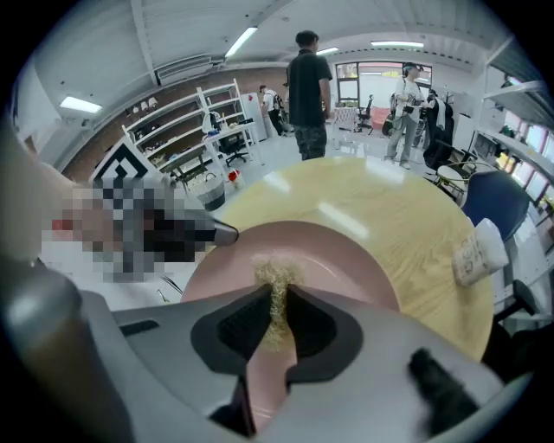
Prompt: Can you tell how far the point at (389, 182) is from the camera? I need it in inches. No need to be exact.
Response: 10in.

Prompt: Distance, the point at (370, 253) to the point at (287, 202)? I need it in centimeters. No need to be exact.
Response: 18cm.

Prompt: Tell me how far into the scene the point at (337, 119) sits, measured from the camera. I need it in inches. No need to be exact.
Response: 76in.

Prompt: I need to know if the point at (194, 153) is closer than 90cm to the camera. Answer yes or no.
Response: No.

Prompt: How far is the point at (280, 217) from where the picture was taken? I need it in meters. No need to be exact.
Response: 0.24m.

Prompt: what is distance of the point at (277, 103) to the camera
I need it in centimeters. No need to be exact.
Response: 286cm.

